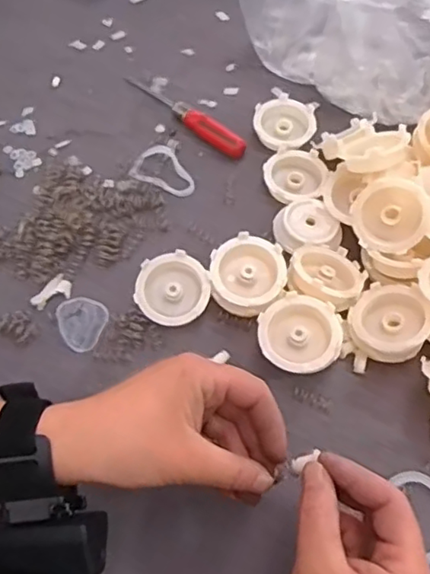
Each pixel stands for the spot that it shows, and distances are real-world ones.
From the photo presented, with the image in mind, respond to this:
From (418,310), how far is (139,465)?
237 mm

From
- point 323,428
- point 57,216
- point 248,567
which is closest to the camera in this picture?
point 248,567

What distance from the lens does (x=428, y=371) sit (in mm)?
395

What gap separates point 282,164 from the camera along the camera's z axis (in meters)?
0.510

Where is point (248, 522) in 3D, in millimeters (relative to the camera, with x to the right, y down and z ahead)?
(21, 150, 378)

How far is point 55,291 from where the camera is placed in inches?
17.32

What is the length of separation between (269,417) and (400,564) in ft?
0.292

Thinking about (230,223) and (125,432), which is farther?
(230,223)

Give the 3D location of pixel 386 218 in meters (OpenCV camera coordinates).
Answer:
(0.127, -0.052, 0.451)

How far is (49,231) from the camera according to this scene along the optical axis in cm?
45.8

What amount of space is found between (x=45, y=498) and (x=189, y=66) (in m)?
0.442

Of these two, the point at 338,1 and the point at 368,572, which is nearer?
the point at 368,572

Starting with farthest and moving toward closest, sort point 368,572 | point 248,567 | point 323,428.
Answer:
point 323,428, point 248,567, point 368,572

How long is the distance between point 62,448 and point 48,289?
0.624 feet

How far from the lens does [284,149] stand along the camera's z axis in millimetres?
511

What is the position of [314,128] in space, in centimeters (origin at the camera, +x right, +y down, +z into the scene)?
(8.8, -14.2, 53.4)

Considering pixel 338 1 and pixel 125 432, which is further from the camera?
pixel 338 1

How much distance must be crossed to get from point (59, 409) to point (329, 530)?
5.58 inches

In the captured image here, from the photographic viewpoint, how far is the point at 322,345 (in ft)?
1.342

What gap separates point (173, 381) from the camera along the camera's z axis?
293mm

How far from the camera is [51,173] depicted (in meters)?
0.497

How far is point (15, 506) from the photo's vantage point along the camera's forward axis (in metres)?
0.289

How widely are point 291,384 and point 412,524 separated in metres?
0.147
